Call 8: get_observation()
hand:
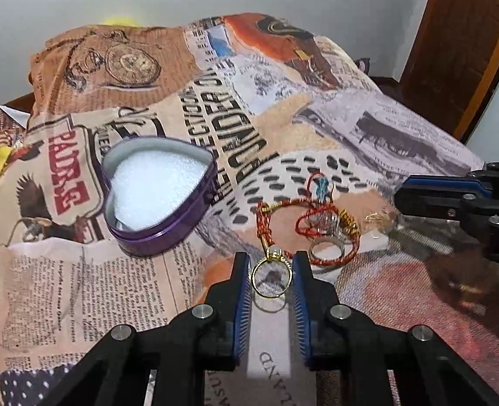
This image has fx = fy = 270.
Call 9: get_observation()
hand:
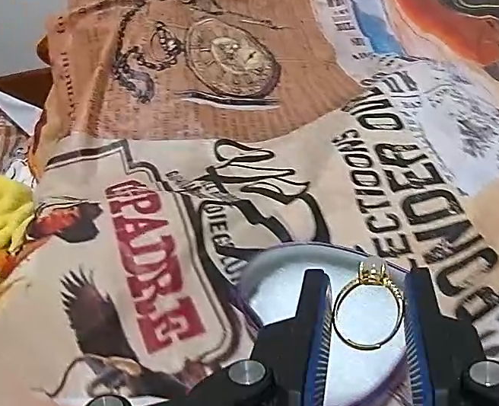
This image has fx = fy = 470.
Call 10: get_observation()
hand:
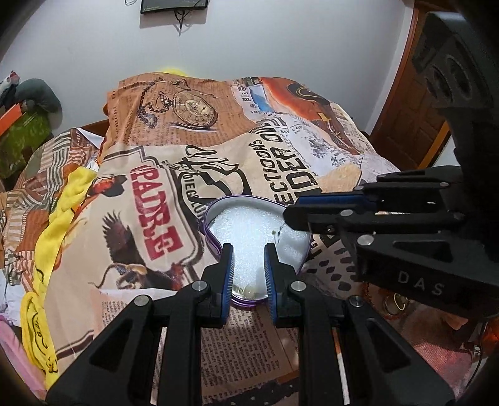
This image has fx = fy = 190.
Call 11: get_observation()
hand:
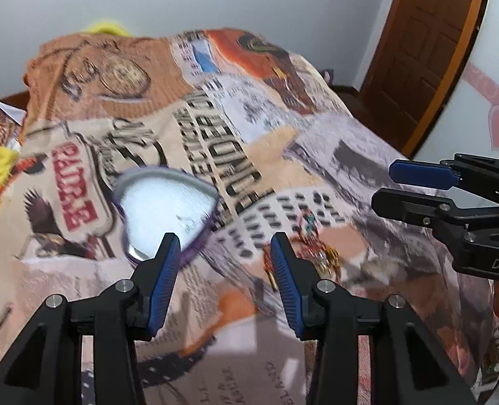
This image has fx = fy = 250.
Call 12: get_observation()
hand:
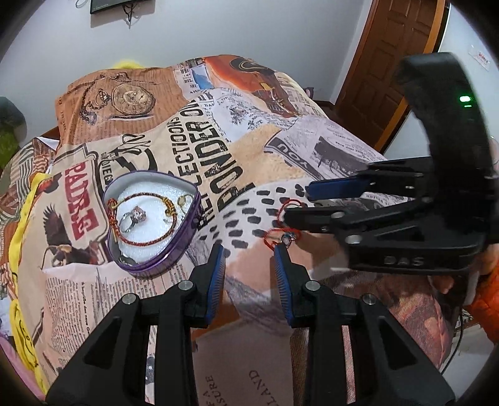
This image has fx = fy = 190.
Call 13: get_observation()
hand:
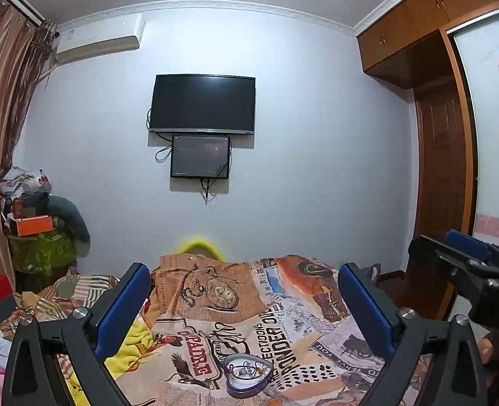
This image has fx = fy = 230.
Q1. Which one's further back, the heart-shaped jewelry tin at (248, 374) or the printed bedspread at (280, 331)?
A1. the printed bedspread

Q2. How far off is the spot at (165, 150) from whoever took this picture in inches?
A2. 58.9 inches

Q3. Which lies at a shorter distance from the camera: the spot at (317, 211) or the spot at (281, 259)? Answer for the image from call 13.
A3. the spot at (281, 259)

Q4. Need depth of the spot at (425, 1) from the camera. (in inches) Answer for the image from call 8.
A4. 50.2 inches

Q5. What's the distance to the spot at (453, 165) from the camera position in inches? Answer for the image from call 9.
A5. 13.3 inches

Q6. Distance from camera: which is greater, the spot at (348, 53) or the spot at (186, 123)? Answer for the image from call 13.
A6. the spot at (348, 53)

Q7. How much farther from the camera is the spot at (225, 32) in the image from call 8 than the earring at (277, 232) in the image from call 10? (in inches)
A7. 18.5 inches

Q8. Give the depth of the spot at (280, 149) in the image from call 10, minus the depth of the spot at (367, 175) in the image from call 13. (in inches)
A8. -58.6 inches

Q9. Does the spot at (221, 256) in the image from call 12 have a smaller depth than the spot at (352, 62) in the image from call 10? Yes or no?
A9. yes

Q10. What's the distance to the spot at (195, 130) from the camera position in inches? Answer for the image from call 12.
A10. 10.7 inches

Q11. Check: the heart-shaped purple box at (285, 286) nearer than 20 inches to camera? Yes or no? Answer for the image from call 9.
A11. yes

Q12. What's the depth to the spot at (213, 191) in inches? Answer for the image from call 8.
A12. 9.0 inches

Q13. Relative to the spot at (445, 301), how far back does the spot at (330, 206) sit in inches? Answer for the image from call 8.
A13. 2.7 inches

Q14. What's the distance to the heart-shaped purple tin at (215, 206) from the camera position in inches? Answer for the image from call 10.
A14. 7.0 inches

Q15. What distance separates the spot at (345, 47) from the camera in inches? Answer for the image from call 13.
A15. 64.8 inches

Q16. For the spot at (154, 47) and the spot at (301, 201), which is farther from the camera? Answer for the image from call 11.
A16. the spot at (154, 47)

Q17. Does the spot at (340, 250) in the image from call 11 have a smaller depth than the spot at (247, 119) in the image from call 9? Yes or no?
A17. yes

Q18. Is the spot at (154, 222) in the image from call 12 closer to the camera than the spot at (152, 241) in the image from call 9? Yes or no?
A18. yes

